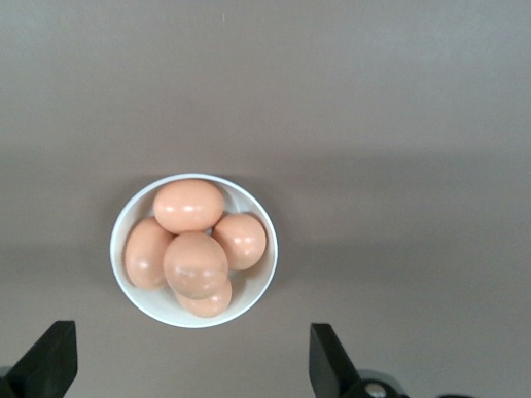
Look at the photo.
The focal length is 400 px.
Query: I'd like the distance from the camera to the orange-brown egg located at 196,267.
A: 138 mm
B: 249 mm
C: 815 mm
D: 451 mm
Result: B
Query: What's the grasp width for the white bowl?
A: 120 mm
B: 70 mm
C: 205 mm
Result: A
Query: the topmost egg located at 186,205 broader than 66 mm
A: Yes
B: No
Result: B
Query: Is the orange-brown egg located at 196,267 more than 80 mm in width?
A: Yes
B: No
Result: B
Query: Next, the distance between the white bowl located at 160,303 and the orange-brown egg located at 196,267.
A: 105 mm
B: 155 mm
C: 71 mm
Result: C
